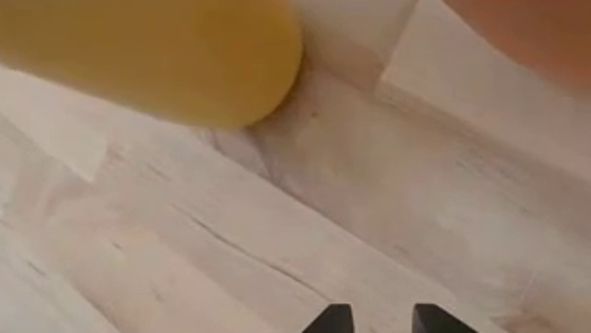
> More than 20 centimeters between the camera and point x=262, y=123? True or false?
true
